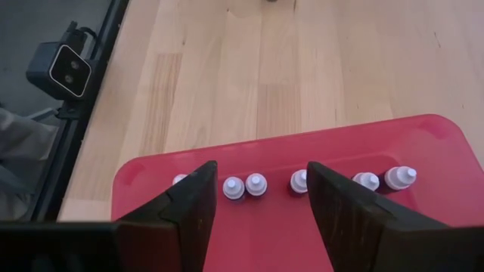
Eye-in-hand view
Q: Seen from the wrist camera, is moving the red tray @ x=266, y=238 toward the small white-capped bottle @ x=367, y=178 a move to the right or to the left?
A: Right.
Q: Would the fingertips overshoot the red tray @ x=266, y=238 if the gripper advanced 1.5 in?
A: No.
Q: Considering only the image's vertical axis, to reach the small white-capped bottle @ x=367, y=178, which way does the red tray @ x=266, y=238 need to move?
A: Up.
